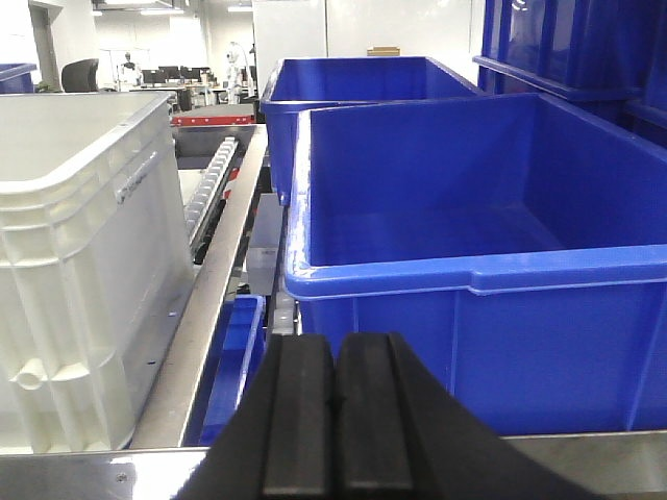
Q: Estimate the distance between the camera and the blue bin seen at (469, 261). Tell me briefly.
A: Close to 32.0 cm.
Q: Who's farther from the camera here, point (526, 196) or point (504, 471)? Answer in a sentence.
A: Point (526, 196) is the more distant one.
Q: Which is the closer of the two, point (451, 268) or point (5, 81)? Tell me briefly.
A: Point (451, 268), I think.
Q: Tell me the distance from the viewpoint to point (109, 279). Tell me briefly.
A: Estimated at 38.5 cm.
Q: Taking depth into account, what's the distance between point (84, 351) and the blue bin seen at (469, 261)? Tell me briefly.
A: About 26.2 cm apart.
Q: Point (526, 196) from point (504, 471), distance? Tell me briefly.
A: roughly 72.8 cm
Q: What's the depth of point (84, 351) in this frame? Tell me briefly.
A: Roughly 35.1 cm.
